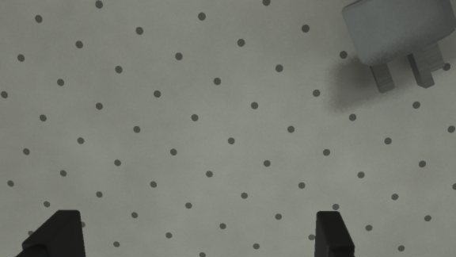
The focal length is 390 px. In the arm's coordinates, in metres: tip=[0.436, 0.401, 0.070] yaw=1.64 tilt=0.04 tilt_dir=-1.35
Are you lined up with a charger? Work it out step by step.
Charger: at (400, 36)
Going straight down, the gripper lands at: (224, 165)
Offset right in the image ≈ 0.069 m
Offset up in the image ≈ 0.063 m
Image right, in the arm's axes = (cos(yaw), sin(yaw)) = (cos(1.64), sin(1.64)) = (-0.069, 0.998)
Image up, in the arm's axes = (-sin(yaw), cos(yaw)) = (-0.998, -0.069)
Move = offset right × image right + offset up × image up = 0.069 × (-0.069, 0.998) + 0.063 × (-0.998, -0.069) = (-0.068, 0.065) m
New position = tip + move = (0.436, 0.401) + (-0.068, 0.065) = (0.368, 0.466) m
Length of the move = √((-0.068)² + 0.065²) = 0.094 m
Lined up (within 0.02 m)? 0.094 ≥ 0.02, so no
